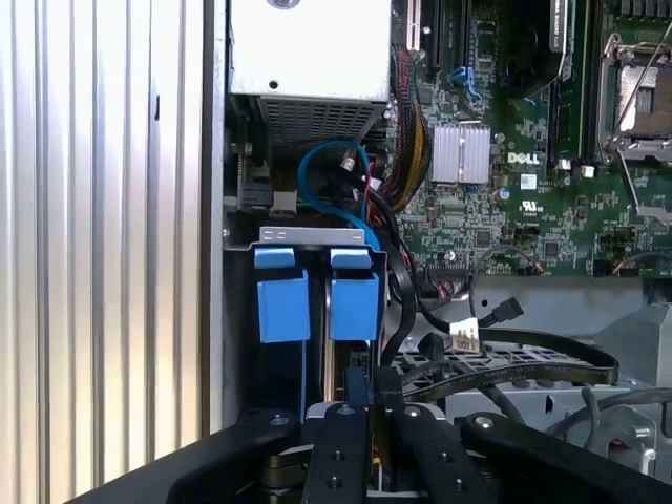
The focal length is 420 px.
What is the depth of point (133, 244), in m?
0.315
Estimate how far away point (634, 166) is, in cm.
33.0
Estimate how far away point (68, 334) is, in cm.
31.2
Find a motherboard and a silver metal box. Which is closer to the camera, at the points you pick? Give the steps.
Motherboard: pixel (551, 198), depth ≈ 32.5 cm
Silver metal box: pixel (311, 58), depth ≈ 15.9 cm
Comparison: 15.9 < 32.5
Answer: silver metal box
